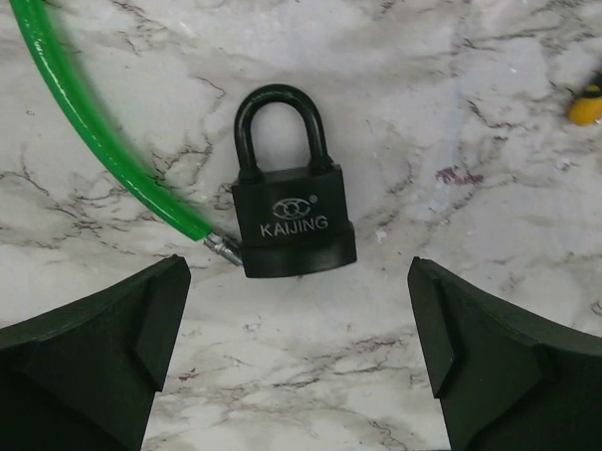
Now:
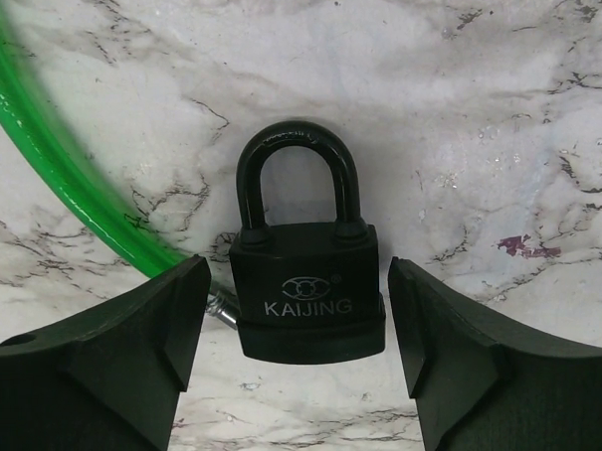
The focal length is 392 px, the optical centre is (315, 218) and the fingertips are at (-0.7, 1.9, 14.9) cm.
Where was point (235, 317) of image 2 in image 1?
[237, 253]
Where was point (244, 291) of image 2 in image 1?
[244, 219]
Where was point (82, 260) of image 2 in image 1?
[109, 219]
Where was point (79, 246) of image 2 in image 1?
[107, 206]
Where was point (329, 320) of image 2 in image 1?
[311, 234]
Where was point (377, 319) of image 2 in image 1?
[348, 233]
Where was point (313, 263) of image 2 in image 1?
[295, 186]
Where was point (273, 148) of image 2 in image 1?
[259, 104]
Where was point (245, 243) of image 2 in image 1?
[242, 179]
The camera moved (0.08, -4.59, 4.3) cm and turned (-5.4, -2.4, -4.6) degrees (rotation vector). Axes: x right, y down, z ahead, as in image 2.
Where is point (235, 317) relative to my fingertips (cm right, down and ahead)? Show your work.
Match in image 1: (237, 253)
Lens distortion: small
Without the rotation = (237, 253) rotated by (5.4, 2.4, 4.6) degrees = (253, 210)
Parallax in y = 210 − 317 = -107 px
Pixels from centre = 210 − 218 = -8 px
Depth = (focal length × move down − pixels from centre × move ahead) / parallax = (392 × (-4.59) − (-8) × 4.3) / (-107) = (-1799.28 − (-34.4)) / (-107) = -1764.88 / (-107) = 16.5 cm
Right of the camera = (x − centre x) × depth / focal length = (235 − 315) × 16.5 / 392 = -3.4 cm
Down from the camera = (y − centre y) × depth / focal length = (317 − 218) × 16.5 / 392 = 4.2 cm
Offset = (right, down, depth) − fingertips = (-3.4, 4.2, 16.5) − (-0.7, 1.9, 14.9) = (-2.7, 2.3, 1.6) cm
Would the fingertips close on that exact spot? no
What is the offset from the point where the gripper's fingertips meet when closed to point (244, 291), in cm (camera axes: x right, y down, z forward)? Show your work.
Match in image 1: (244, 219)
Lens distortion: small
Without the rotation = (244, 219) rotated by (5.4, 2.4, 4.6) degrees = (262, 177)
Parallax in y = 177 − 291 = -114 px
Pixels from centre = 177 − 218 = -41 px
Depth = (focal length × move down − pixels from centre × move ahead) / parallax = (392 × (-4.59) − (-41) × 4.3) / (-114) = (-1799.28 − (-176.3)) / (-114) = -1622.98 / (-114) = 14.2 cm
Right of the camera = (x − centre x) × depth / focal length = (244 − 315) × 14.2 / 392 = -2.6 cm
Down from the camera = (y − centre y) × depth / focal length = (291 − 218) × 14.2 / 392 = 2.6 cm
Offset = (right, down, depth) − fingertips = (-2.6, 2.6, 14.2) − (-0.7, 1.9, 14.9) = (-1.9, 0.7, -0.7) cm
Would the fingertips close on that exact spot? yes
